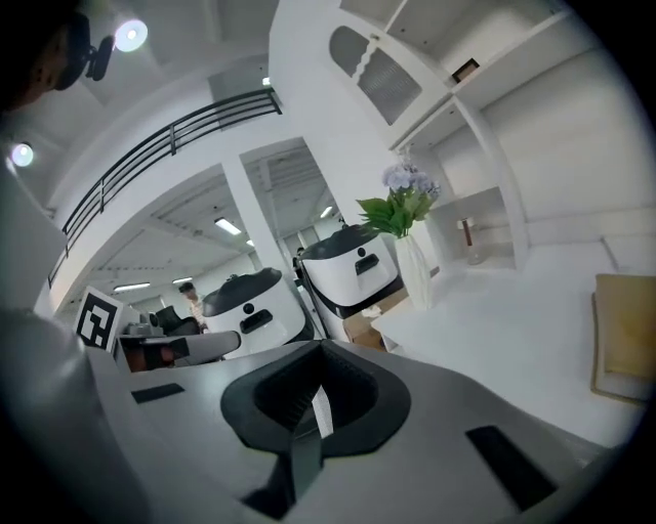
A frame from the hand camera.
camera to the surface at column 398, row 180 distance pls 30.5 cm.
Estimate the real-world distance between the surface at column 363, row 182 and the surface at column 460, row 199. 80.0 cm.
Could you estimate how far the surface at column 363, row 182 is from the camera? 104.1 cm.
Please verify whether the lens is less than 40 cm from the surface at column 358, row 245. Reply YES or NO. NO.
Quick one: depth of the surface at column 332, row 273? 82.4 cm.
